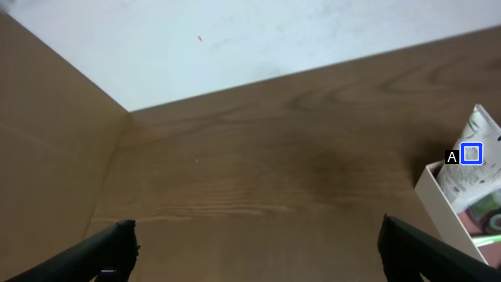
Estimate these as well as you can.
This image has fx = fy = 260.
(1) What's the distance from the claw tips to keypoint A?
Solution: Approximately 292 millimetres
